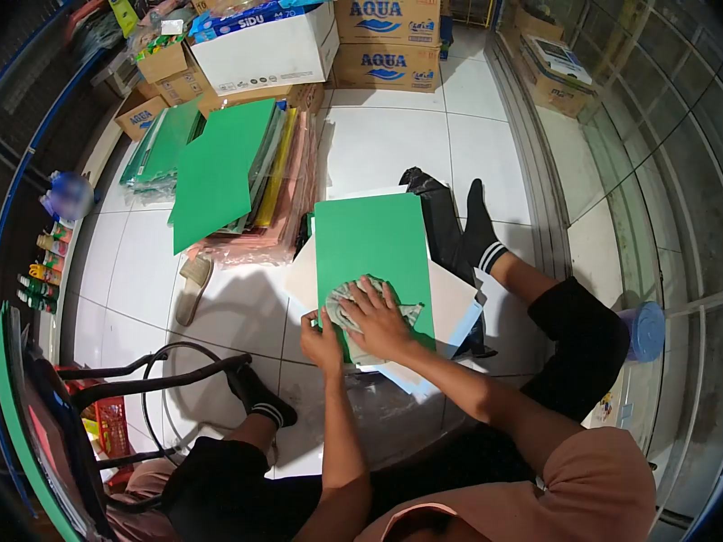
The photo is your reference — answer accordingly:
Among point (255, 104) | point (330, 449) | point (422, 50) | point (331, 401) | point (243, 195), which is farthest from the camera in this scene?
point (422, 50)

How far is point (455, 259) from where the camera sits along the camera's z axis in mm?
598

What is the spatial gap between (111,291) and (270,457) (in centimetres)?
87.0

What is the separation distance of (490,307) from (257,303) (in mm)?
574

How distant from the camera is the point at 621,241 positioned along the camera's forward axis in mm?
468

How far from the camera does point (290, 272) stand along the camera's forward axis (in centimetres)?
58.2

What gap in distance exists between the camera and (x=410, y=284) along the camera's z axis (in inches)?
20.69

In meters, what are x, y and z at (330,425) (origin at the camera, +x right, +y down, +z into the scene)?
(-0.048, 0.241, 0.383)

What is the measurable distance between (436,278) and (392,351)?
0.171 metres

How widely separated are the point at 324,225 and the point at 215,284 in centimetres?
37.5

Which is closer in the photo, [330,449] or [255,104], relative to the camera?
[330,449]

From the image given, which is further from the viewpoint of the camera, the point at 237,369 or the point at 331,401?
the point at 237,369

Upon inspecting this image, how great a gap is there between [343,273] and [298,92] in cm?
52.6

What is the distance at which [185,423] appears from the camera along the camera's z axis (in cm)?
60.7

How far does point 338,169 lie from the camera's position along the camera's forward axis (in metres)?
0.753

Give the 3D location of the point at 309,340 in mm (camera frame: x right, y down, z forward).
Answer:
(-93, 123, 478)

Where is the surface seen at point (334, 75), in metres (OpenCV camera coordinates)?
(-0.096, -0.675, 0.784)

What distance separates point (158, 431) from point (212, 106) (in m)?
0.999

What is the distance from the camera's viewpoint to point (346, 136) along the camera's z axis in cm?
78.6

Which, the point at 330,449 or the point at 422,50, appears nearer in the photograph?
the point at 330,449

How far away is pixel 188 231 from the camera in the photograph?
49.4 cm

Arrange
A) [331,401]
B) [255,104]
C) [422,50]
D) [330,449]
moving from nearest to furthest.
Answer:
[330,449], [331,401], [255,104], [422,50]

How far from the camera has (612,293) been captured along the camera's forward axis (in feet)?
1.474
